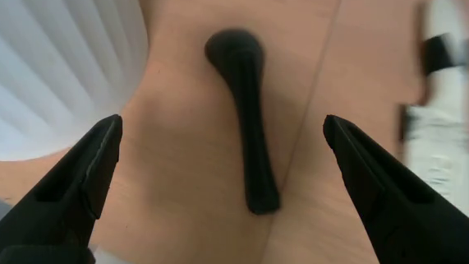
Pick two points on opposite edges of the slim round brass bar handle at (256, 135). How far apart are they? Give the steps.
True span ≈ 13.1 cm
Edges: (228, 29), (277, 209)
Span in pixels = √((277 - 228)² + (209 - 29)²) = 187 px
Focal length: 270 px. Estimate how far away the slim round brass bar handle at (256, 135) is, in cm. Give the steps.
Depth = focal length × true span / span in pixels = 270 × 13.1 / 187 = 18.9 cm
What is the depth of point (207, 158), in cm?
17.6
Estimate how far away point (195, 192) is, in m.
0.17
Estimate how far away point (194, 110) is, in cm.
18.9
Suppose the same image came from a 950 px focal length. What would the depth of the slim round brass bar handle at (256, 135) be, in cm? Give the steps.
Depth = focal length × true span / span in pixels = 950 × 13.1 / 187 = 66.6 cm
